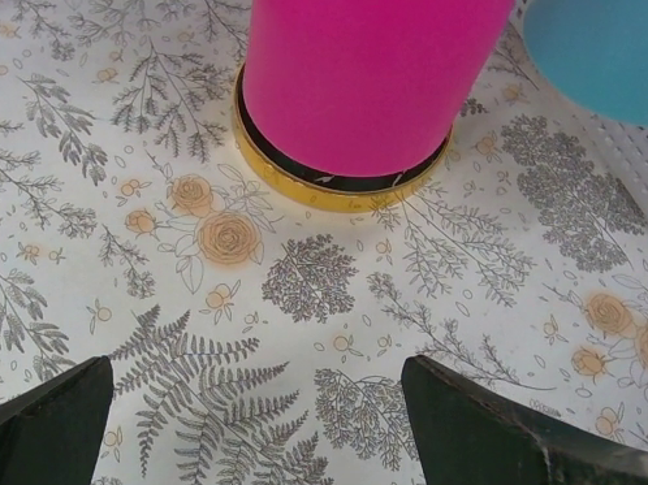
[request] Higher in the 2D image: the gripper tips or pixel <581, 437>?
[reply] the gripper tips
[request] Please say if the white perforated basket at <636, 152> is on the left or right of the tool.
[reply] right
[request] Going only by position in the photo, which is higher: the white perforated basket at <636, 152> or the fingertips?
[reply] the white perforated basket at <636, 152>
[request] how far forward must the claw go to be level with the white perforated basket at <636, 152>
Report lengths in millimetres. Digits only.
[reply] 211
